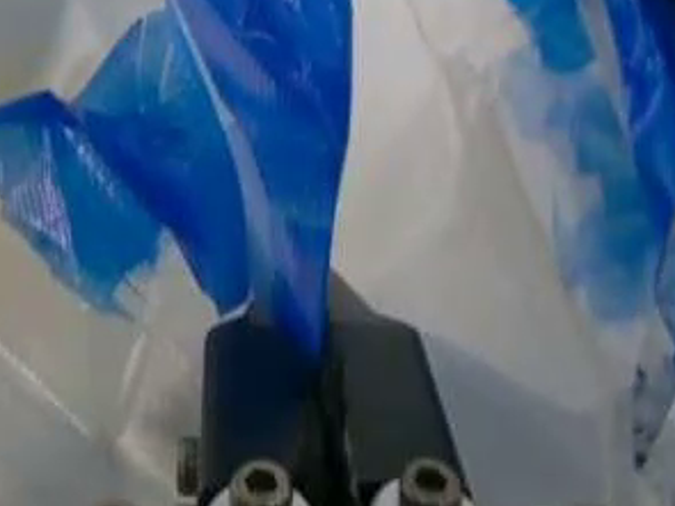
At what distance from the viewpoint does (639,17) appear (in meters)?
0.19

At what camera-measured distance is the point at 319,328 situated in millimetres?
113

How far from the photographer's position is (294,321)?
0.369ft

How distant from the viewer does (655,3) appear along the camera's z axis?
189mm
